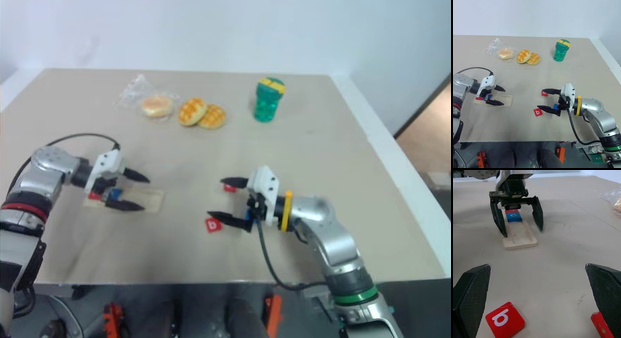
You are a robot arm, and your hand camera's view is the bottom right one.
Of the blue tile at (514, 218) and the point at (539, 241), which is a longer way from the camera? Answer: The blue tile at (514, 218).
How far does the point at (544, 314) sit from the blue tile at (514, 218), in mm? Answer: 230 mm.
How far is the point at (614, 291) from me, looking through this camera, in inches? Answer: 2.9 in.
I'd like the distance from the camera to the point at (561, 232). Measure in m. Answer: 0.284 m.
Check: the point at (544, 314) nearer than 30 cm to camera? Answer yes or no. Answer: Yes.
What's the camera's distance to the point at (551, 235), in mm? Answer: 274 mm.
